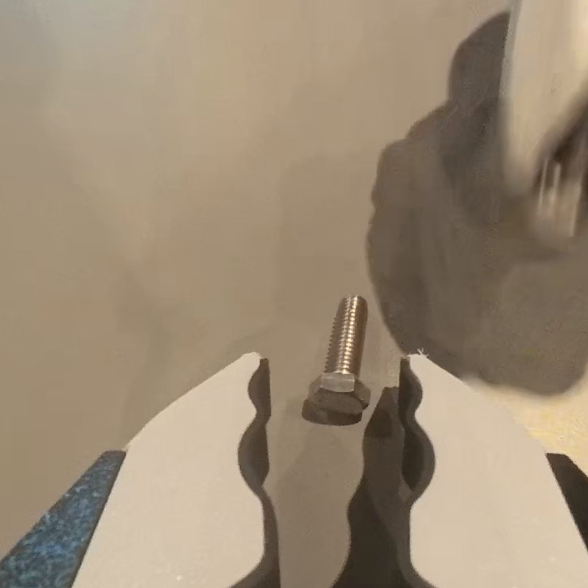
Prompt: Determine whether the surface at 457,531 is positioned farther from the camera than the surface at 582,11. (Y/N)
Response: N

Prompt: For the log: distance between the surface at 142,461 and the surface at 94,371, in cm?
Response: 8.7

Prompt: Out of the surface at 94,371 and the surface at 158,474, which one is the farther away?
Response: surface at 94,371

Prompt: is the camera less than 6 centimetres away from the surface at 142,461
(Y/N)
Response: N

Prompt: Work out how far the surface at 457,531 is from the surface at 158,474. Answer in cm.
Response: 5.1

